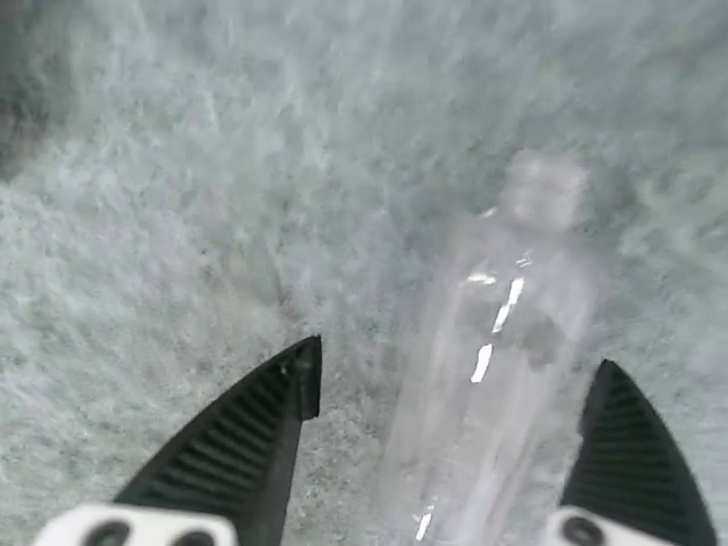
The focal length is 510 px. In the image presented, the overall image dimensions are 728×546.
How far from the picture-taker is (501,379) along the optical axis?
0.565 feet

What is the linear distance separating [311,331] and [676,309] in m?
0.115

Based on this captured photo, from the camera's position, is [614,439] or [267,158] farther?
[267,158]

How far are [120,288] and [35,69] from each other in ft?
0.213

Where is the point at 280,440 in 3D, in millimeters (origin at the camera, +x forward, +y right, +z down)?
(100, -18, 32)

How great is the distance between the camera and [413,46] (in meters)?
0.133

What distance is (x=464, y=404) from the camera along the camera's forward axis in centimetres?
17.7

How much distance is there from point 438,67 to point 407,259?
0.179 ft

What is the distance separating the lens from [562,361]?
6.65 inches

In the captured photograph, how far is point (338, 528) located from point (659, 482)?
14.3 centimetres

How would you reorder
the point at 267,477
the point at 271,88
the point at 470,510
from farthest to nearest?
1. the point at 470,510
2. the point at 271,88
3. the point at 267,477

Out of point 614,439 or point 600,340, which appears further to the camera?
point 600,340

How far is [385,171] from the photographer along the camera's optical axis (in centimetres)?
14.5

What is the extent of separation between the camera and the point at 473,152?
0.468 ft

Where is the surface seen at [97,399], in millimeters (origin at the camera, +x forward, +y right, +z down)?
(177, -95, 43)

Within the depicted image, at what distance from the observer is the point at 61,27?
0.434 feet

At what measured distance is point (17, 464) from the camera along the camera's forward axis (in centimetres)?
18.8

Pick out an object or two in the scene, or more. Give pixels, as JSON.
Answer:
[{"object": "clear bottle", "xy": [501, 364]}]
